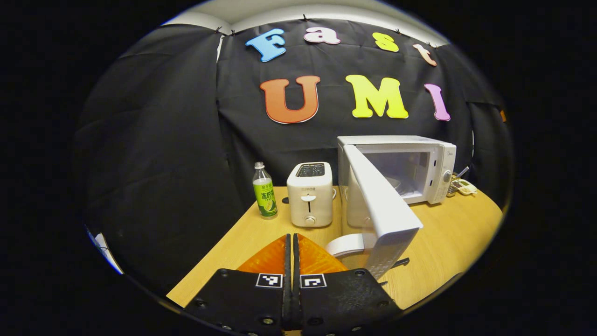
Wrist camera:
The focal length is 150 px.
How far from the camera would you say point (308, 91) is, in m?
Looks like 0.629 metres.

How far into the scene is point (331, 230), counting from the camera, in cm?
Roughly 36.3 centimetres from the viewpoint.

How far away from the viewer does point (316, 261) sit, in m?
Roughly 0.089 metres.

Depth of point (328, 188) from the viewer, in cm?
34.8 centimetres.

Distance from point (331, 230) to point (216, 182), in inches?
It comes to 22.9 inches.

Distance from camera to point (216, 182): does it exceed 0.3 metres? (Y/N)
Y

